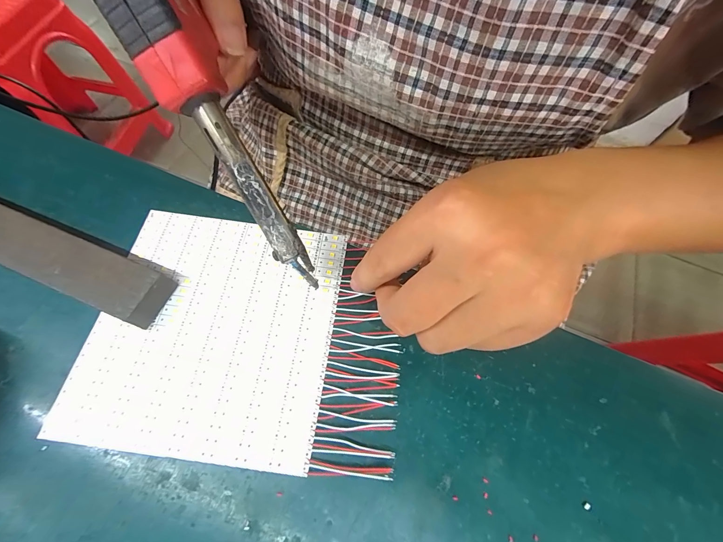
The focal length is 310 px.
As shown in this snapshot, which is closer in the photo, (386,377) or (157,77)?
(157,77)

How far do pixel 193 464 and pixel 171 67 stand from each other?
0.188 metres

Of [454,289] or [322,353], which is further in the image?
[322,353]

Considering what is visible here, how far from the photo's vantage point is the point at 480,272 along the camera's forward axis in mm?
120

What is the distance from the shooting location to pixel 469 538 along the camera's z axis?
15.3 centimetres

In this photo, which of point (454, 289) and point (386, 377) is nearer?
point (454, 289)

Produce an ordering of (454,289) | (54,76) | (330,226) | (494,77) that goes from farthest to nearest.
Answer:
(54,76)
(330,226)
(494,77)
(454,289)

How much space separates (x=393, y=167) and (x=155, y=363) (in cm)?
19.8

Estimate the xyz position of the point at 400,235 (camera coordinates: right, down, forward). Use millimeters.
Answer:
(17, -16, 140)

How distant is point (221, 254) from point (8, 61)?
3.196 feet

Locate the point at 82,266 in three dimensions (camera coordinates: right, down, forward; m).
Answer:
(-0.161, -0.002, 0.182)

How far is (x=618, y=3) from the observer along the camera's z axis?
12.0 centimetres

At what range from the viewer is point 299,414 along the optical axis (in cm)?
17.1

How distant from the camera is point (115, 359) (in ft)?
0.586

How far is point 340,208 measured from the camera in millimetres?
272

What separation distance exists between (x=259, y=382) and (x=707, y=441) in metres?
0.255

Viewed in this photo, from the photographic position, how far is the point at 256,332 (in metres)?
0.189

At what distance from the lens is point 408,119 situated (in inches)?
7.26

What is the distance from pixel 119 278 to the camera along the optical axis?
180mm

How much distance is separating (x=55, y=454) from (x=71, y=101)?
152.0 cm

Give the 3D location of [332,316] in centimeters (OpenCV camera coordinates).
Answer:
(-1.8, 2.8, 19.6)

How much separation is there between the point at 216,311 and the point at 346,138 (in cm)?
15.6

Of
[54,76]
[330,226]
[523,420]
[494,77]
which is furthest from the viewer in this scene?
[54,76]
